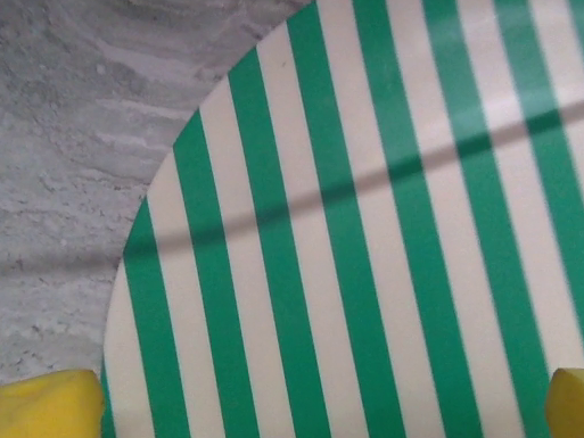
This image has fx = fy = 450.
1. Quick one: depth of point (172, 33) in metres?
0.138 m
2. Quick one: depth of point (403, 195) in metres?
0.132 m
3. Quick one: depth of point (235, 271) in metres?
0.135 m
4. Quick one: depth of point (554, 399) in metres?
0.087 m
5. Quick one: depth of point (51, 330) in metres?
0.124 m
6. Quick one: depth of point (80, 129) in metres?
0.129 m
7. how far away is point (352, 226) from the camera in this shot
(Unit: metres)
0.133 m
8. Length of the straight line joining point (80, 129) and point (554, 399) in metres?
0.136 m
